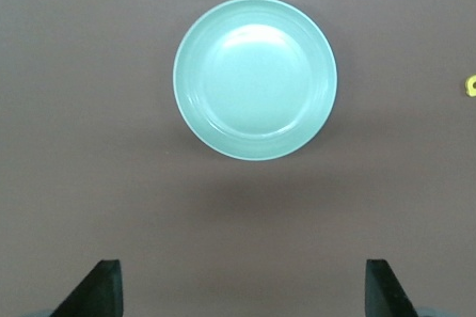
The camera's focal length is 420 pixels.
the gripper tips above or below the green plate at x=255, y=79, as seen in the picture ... below
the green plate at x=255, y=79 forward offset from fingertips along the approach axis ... 36.3 cm
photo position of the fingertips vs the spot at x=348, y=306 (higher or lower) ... higher
